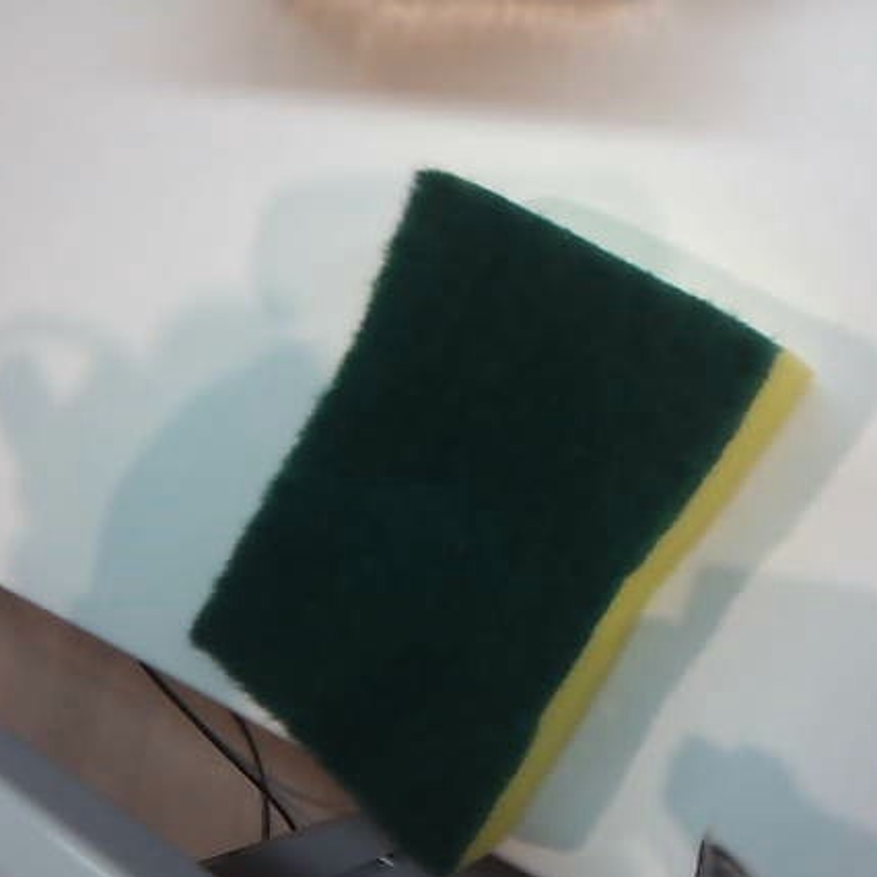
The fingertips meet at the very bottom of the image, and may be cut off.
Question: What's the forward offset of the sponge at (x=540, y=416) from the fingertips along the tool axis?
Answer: Roughly 7.4 cm

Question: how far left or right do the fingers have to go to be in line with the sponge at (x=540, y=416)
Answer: 2.7 cm right

